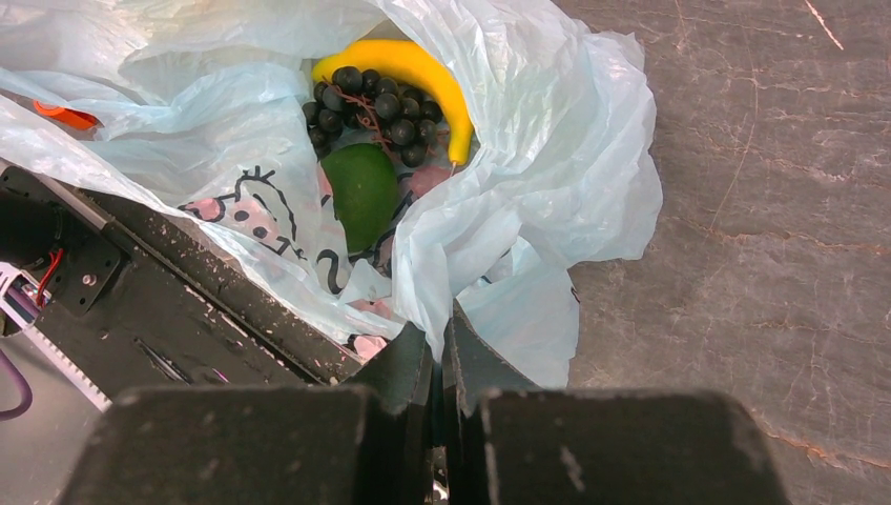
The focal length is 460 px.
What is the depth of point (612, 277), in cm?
31.5
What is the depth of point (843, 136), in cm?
29.9
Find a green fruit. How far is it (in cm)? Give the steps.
Location: (360, 173)
Edge pixels: (351, 145), (379, 236)
Size in pixels = √((379 − 351)² + (236 − 145)²) = 95 px
Real size ≈ 7.0 cm
Distance from the camera = focal length × real size ÷ size in pixels = 460 × 7.0 ÷ 95 = 33.9 cm
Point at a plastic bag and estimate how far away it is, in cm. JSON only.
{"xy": [184, 68], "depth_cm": 23.1}
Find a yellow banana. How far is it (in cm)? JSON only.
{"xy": [397, 58], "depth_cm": 34.6}
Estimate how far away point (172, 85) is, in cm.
23.2
